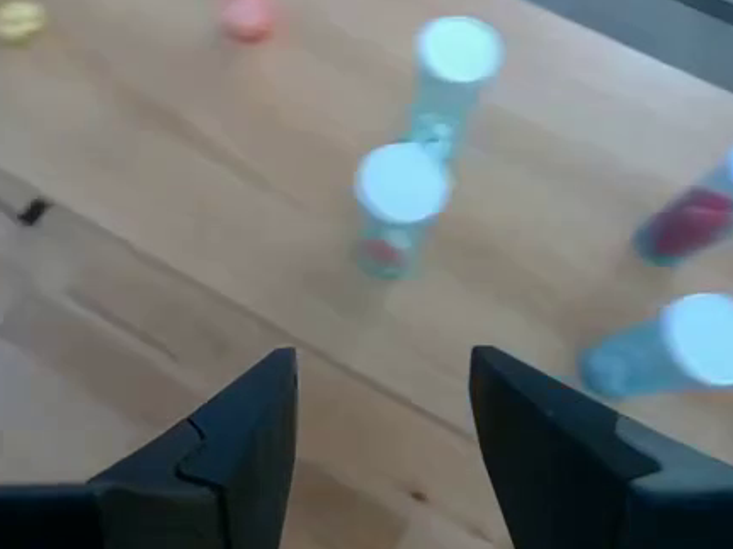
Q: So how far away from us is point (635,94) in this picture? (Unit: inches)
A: about 10.1in
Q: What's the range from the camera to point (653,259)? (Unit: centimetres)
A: about 22.9cm
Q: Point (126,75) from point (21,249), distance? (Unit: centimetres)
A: about 18.8cm
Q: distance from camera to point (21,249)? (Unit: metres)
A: about 0.359m
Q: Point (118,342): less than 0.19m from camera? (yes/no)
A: no
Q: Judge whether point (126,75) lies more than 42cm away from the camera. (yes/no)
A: no
